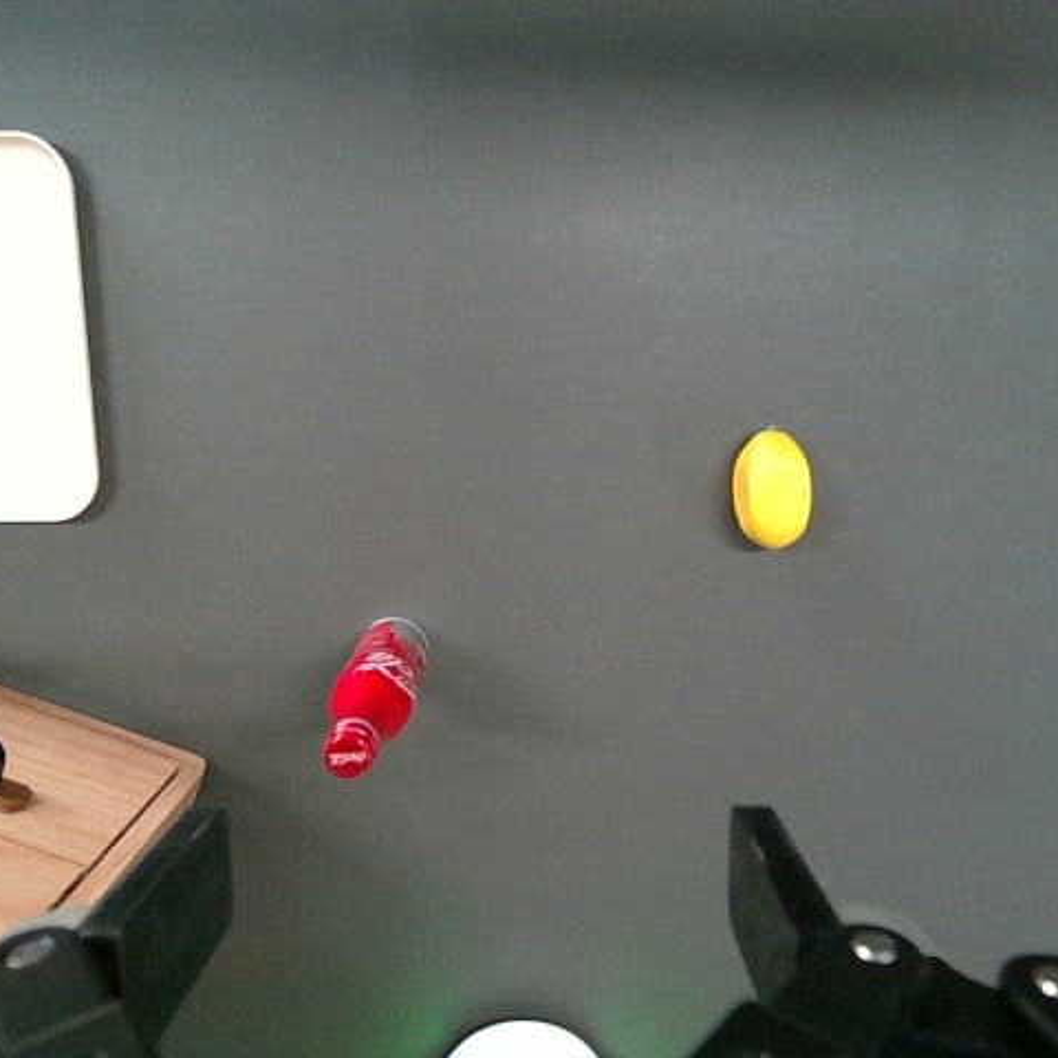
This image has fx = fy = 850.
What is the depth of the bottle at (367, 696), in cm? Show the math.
True size ≈ 5.1 cm
Edges: (334, 685), (411, 711)
Size in pixels = √((411 − 334)² + (711 − 685)²) = 81 px
Distance = focal length × true size ÷ size in pixels = 850 × 5.1 ÷ 81 = 53.5 cm
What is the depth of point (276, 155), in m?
0.60
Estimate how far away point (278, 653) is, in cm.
64.5
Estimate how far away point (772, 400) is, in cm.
63.4
